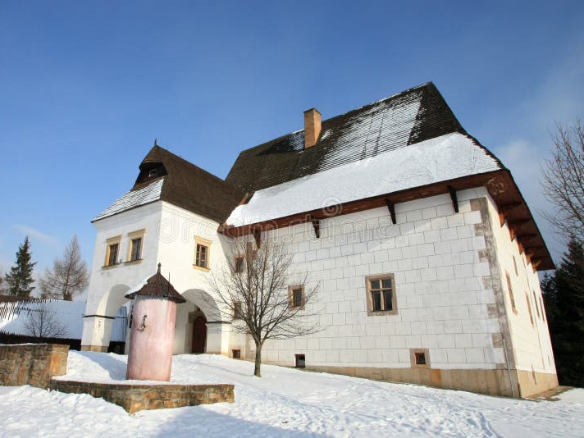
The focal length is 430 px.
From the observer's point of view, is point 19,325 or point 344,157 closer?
point 344,157

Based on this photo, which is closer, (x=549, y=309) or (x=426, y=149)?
(x=426, y=149)

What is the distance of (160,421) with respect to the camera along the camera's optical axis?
7.19m

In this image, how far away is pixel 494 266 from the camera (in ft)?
43.7

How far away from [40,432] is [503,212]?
15.2m

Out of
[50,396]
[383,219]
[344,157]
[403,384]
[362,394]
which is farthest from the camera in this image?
[344,157]

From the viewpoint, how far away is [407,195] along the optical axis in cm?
1510

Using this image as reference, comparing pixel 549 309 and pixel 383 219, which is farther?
pixel 549 309

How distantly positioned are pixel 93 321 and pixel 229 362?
6.10 m

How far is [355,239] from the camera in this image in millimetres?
16256

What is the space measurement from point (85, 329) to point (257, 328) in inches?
317

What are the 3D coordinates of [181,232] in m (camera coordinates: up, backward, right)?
(-0.55, -17.74, -4.54)

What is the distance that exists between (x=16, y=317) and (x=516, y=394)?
2700cm

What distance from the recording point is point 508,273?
586 inches

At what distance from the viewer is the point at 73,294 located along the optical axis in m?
41.7

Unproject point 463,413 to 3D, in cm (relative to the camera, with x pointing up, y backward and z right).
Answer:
(-404, -911, 355)

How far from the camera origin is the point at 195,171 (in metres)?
21.6

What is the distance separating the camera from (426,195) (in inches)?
589

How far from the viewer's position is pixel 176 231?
57.6 ft

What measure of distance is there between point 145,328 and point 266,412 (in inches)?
132

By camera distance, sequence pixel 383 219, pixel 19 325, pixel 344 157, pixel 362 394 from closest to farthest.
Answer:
pixel 362 394 < pixel 383 219 < pixel 344 157 < pixel 19 325

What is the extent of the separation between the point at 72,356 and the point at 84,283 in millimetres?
34999

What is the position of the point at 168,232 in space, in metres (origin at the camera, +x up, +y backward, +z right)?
(-0.54, -17.25, -4.94)
